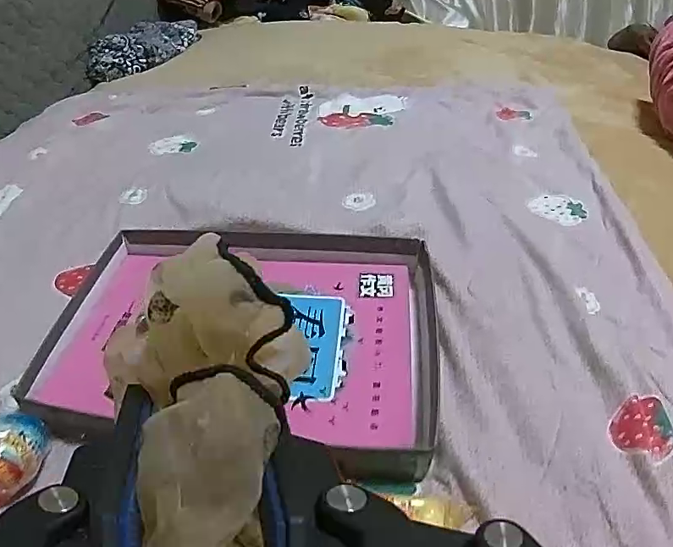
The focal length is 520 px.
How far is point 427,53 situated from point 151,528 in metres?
1.25

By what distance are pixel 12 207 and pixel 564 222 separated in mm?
685

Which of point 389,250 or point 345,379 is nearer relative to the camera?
point 345,379

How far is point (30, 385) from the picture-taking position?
0.34 m

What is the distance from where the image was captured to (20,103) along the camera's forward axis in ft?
3.03

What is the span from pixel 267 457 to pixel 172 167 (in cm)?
62.4

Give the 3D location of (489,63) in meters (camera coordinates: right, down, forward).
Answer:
(0.379, -0.473, 1.111)

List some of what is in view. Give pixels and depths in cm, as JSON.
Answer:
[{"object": "smaller foil egg", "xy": [5, 456], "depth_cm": 26.9}, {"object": "beige scrunchie", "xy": [204, 401], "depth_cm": 9.1}]

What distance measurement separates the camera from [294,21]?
1.55 meters

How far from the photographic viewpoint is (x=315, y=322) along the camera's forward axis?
437 mm

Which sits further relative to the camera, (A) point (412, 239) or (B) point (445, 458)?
(A) point (412, 239)

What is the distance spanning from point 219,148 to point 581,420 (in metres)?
0.57

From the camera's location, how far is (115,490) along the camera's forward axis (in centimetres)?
7.4

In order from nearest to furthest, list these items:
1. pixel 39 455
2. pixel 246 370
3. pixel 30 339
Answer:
pixel 246 370 < pixel 39 455 < pixel 30 339

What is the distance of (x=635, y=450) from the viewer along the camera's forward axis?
1.040 ft

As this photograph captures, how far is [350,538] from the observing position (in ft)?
0.23

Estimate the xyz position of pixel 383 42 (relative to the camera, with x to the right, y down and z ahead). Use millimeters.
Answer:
(147, -595, 1270)

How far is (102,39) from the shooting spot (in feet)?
3.97
